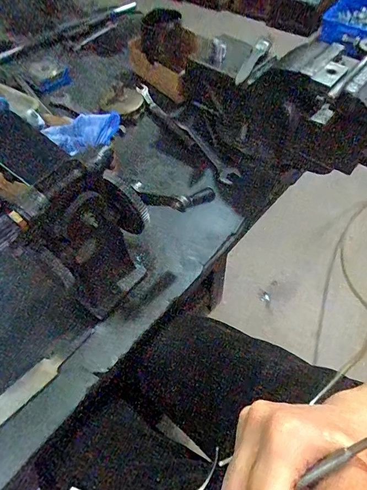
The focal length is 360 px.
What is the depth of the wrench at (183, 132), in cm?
60.0
